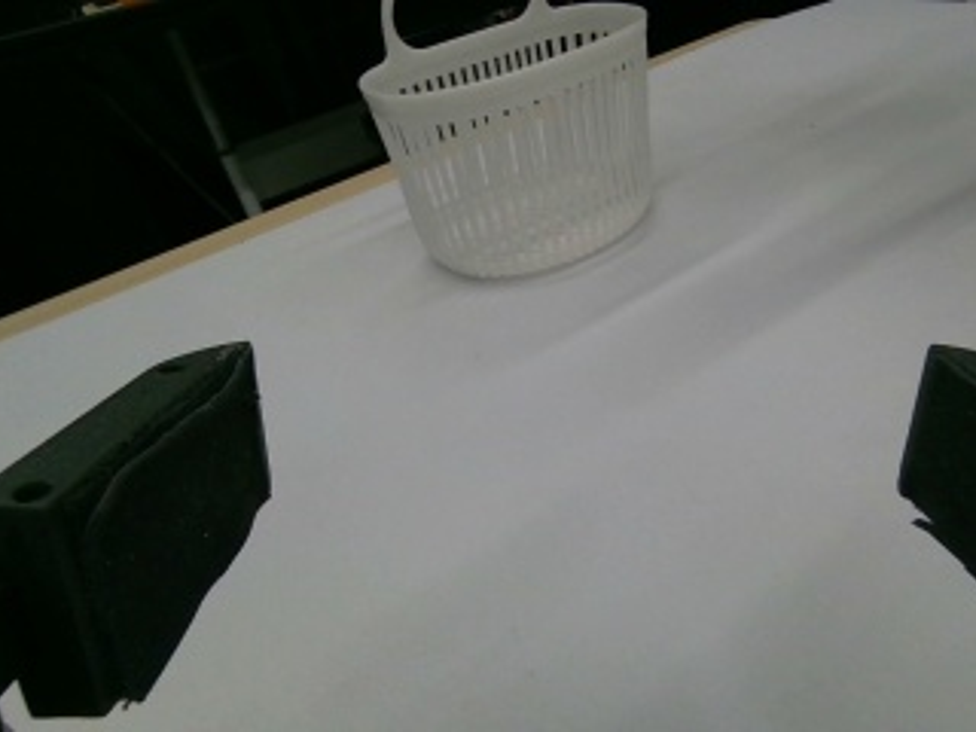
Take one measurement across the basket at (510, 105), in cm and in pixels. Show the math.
True size ≈ 12.5 cm
Edge pixels: (382, 138), (648, 138)
Apparent size = 648 - 382 = 266 px
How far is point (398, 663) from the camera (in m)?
0.18
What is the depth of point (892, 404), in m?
0.22
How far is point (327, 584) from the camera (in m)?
0.20
